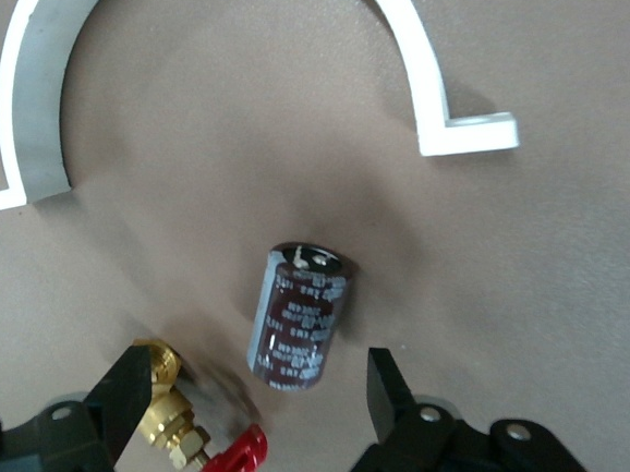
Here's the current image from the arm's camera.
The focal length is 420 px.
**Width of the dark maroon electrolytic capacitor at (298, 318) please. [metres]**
0.028

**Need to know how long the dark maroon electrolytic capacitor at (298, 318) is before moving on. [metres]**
0.053

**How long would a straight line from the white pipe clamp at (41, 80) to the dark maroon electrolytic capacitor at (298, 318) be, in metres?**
0.132

